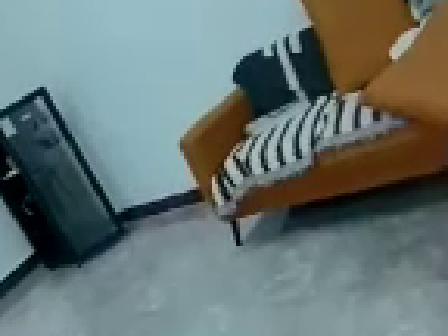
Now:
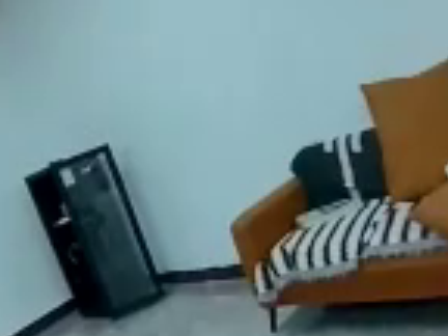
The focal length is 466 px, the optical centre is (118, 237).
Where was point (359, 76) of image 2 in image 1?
out of view
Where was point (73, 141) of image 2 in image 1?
[7, 90]
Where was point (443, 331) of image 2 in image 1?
[410, 215]
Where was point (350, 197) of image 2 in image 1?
[296, 98]
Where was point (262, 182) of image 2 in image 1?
[207, 98]
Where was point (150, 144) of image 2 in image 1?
[86, 81]
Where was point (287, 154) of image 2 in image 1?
[229, 67]
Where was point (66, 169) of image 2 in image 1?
[5, 119]
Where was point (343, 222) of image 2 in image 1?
[293, 122]
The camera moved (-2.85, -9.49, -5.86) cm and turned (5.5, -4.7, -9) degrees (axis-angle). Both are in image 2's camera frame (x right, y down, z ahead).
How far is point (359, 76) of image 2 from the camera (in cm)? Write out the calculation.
Same point in image 1: out of view, so can't triangulate
Estimated depth ≈ 181.3 cm
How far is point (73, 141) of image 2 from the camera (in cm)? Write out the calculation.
Same point in image 1: (7, 90)
Lens distortion: too large to triangulate
Estimated depth ≈ 312.5 cm
